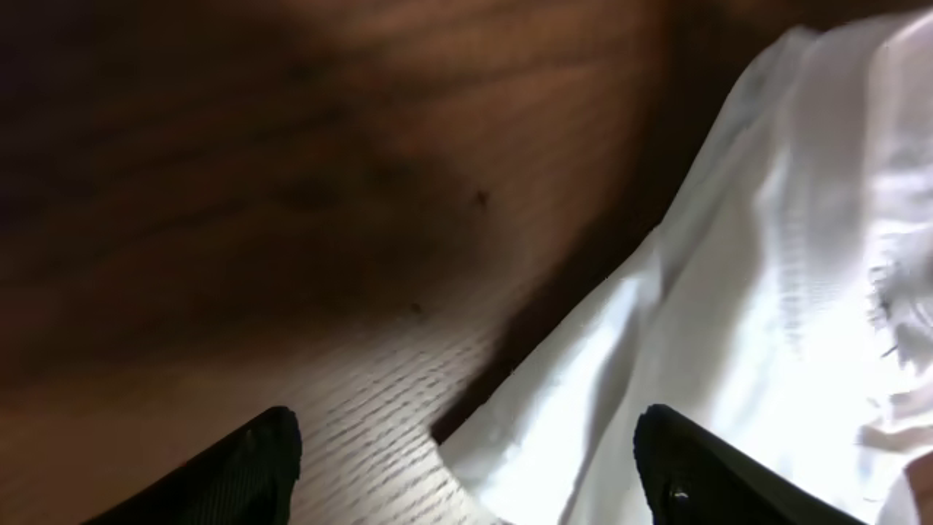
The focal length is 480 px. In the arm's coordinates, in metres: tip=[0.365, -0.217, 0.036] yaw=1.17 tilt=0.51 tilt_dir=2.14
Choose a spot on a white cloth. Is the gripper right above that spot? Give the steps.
White cloth: pixel (755, 325)
Going straight down, the gripper lands at: (419, 372)
Offset right in the picture ≈ 0.116 m
Offset up in the picture ≈ 0.011 m
Picture right, in the arm's axes = (cos(yaw), sin(yaw)) = (cos(1.17), sin(1.17)) = (0.390, 0.921)
Picture up, in the arm's axes = (-sin(yaw), cos(yaw)) = (-0.921, 0.390)
Move = offset right × picture right + offset up × picture up = 0.116 × (0.390, 0.921) + 0.011 × (-0.921, 0.390) = (0.035, 0.111) m
New position = tip + move = (0.365, -0.217) + (0.035, 0.111) = (0.400, -0.106) m
Length of the move = √(0.035² + 0.111²) = 0.116 m
Lined up (within 0.02 m)? 0.116 ≥ 0.02, so no
